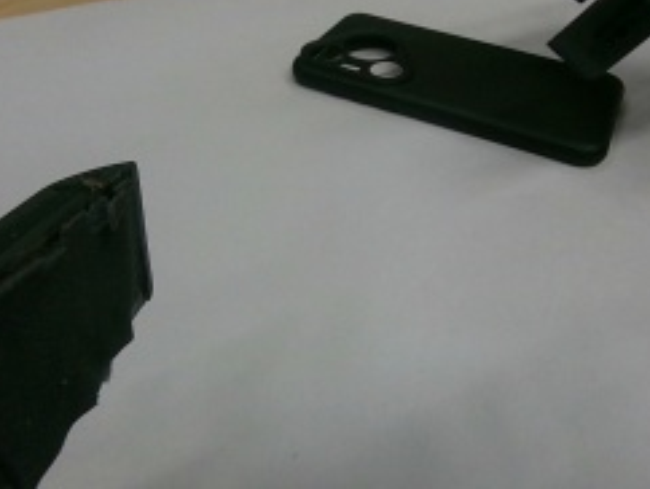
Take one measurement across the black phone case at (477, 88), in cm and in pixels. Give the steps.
Physical size ≈ 16.0 cm
Endpoints: (313, 43), (613, 126)
Apparent size = √((613 - 313)² + (126 - 43)²) = 311 px
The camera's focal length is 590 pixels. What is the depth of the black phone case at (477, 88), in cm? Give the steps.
Depth = focal length · physical size / apparent size = 590 · 16.0 / 311 = 30.4 cm
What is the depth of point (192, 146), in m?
0.27
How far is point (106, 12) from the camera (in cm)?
36.8
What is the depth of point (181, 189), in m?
0.24
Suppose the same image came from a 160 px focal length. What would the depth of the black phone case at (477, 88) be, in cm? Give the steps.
Depth = focal length · physical size / apparent size = 160 · 16.0 / 311 = 8.2 cm
